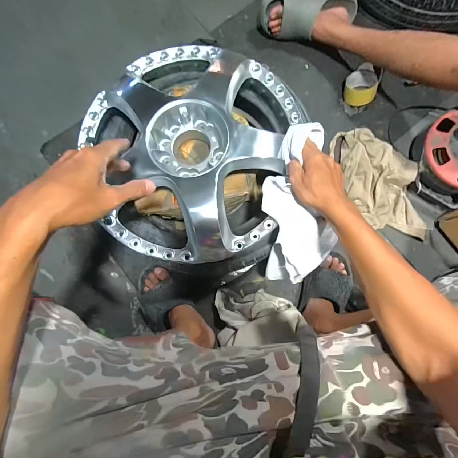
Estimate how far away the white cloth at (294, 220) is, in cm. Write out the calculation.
Edge pixels: (293, 124), (301, 280)
Physical size ≈ 28.9 cm
Size in the image = √((301 - 293)² + (280 - 124)²) = 156 px
Focal length ≈ 270 px
Depth = focal length · physical size / size in the image = 270 · 28.9 / 156 = 50.0 cm
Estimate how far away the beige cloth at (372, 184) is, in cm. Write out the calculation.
Edge pixels: (363, 127), (411, 236)
Physical size ≈ 31.7 cm
Size in the image = √((411 - 363)² + (236 - 127)²) = 119 px
Depth = focal length · physical size / size in the image = 270 · 31.7 / 119 = 71.9 cm
